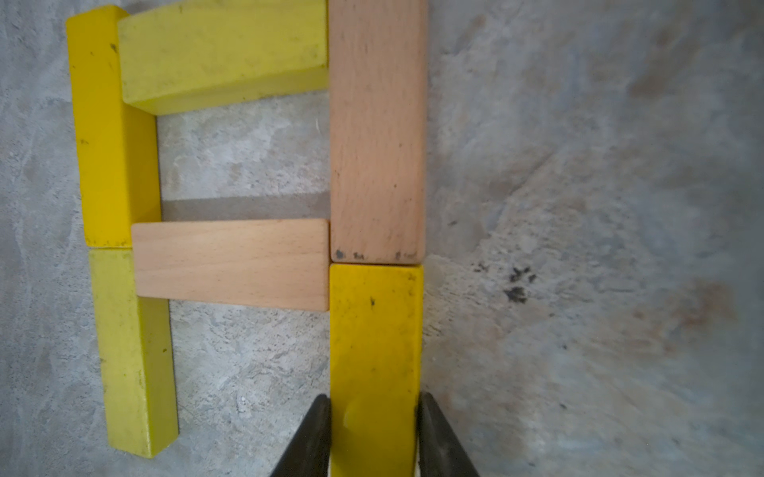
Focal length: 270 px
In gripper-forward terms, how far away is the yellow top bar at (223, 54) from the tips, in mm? 50
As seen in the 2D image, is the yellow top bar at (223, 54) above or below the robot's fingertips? above
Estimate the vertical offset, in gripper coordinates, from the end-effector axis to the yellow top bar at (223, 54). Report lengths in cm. 10.4 up
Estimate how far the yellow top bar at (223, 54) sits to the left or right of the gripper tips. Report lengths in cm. 5.2 to the left
